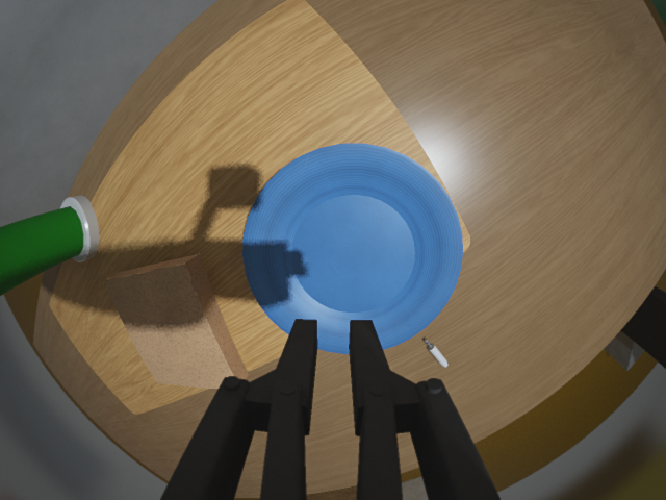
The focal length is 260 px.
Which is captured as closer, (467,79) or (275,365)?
(467,79)

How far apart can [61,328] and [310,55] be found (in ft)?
2.138

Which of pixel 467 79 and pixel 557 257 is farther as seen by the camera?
pixel 557 257

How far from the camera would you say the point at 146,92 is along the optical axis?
0.191m

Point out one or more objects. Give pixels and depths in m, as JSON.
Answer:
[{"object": "box", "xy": [176, 323], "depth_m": 0.232}, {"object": "plug", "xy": [436, 353], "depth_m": 0.252}, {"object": "plate", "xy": [353, 245], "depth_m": 0.225}]

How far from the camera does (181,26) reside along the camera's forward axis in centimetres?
34.3

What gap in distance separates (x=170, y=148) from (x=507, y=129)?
0.327 metres

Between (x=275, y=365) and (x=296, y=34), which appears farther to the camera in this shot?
(x=275, y=365)

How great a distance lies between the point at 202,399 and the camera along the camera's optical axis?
0.310 m

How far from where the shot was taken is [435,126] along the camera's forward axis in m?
0.196

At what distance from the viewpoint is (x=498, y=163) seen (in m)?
0.200

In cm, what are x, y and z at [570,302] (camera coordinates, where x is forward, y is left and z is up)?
(23.8, -31.5, -7.0)

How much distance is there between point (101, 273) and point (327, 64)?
1.228 feet

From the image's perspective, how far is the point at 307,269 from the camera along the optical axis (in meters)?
0.233

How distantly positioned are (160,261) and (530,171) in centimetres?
40.0

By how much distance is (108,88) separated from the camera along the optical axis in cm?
33.7

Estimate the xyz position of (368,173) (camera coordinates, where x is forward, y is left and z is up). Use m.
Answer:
(0.199, -0.028, 0.061)

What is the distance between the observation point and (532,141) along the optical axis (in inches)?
7.46
